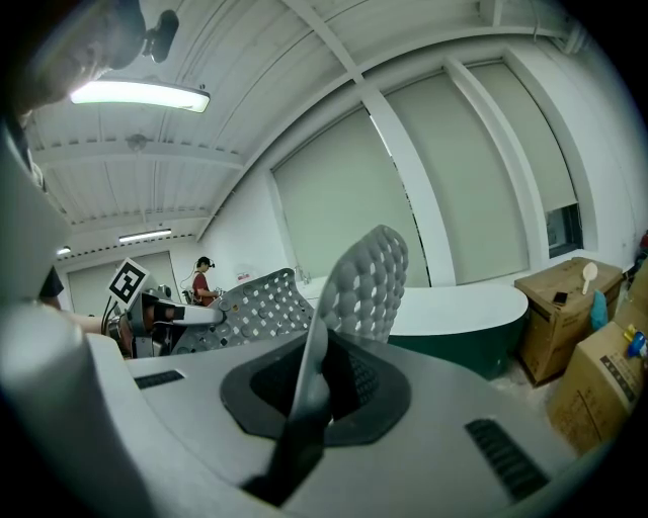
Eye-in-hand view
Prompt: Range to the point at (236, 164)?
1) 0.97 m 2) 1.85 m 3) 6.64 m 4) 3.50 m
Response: 2

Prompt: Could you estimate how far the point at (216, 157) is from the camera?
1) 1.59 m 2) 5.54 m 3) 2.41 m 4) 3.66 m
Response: 1

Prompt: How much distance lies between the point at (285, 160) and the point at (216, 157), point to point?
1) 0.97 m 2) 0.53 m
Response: 1

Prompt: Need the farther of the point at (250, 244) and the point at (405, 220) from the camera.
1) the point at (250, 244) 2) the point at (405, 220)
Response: 1

